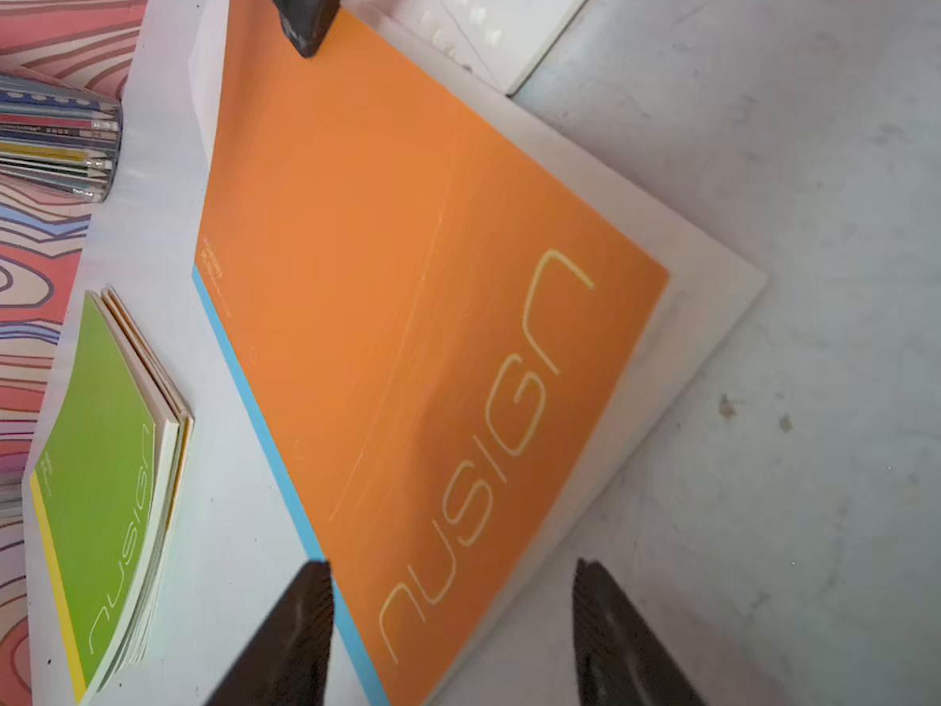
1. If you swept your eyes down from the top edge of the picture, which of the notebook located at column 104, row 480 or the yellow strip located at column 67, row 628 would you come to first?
the notebook
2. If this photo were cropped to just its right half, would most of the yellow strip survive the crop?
no
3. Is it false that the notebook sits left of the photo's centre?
no
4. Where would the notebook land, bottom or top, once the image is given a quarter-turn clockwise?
top
